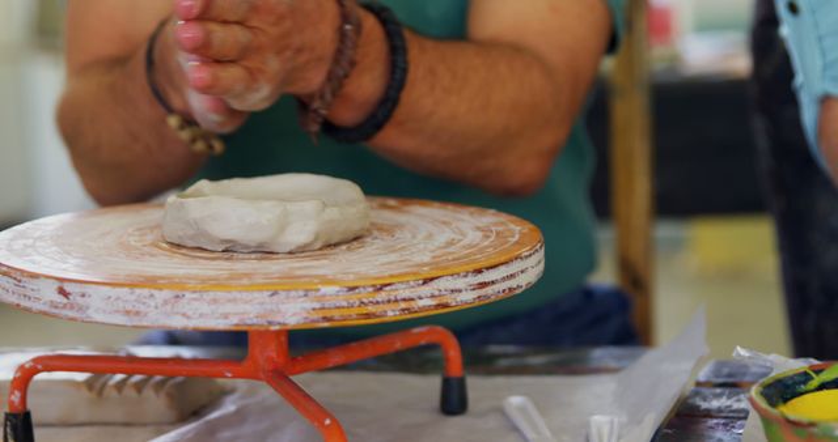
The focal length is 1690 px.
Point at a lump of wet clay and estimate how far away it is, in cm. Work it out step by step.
Position in the image: (267, 213)
Edge pixels: (163, 221), (367, 208)
Span in the image = sqrt((367 - 163)^2 + (221 - 208)^2) = 204 px
Real span: about 11.0 cm
Depth = focal length * real span / span in the image = 1690 * 11.0 / 204 = 91.1 cm
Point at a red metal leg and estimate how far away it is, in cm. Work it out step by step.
Position in the image: (382, 349)
Edge pixels: (291, 360), (458, 343)
Span in the image = sqrt((458 - 291)^2 + (360 - 343)^2) = 168 px
Real span: about 9.8 cm
Depth = focal length * real span / span in the image = 1690 * 9.8 / 168 = 98.6 cm
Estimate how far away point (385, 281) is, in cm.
82.2
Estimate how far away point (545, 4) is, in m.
1.220
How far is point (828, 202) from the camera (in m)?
1.351
